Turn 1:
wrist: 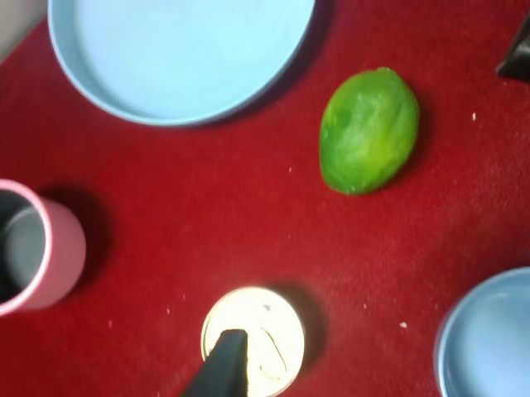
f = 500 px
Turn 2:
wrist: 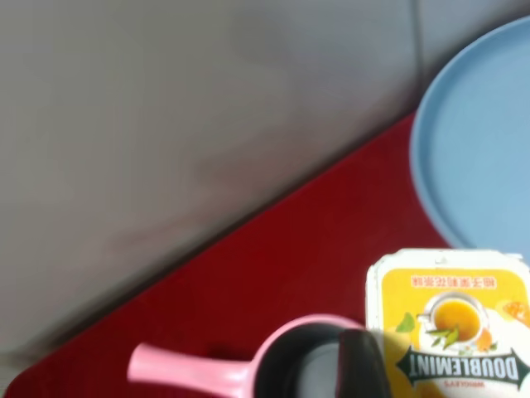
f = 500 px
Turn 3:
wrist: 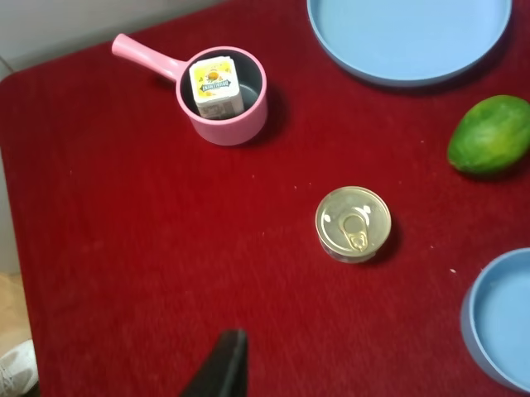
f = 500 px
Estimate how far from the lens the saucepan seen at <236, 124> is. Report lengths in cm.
about 47.5 cm
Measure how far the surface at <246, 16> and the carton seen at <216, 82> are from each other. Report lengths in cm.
about 13.5 cm
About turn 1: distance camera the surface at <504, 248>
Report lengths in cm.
about 34.1 cm
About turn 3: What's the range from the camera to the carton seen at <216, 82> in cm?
about 47.4 cm
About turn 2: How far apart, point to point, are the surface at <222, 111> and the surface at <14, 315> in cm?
about 20.8 cm
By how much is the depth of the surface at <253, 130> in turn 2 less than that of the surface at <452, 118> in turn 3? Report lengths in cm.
15.0 cm
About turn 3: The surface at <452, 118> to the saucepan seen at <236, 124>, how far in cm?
about 21.5 cm
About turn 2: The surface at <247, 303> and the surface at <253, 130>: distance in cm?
about 12.8 cm
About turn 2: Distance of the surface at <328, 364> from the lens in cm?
about 33.0 cm
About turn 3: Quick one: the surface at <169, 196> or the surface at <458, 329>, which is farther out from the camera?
the surface at <169, 196>
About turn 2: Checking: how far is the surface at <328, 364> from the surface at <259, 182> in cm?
about 14.6 cm
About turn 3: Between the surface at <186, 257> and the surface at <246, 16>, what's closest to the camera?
the surface at <186, 257>
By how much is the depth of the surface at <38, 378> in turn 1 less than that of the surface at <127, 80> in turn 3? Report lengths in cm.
16.8 cm
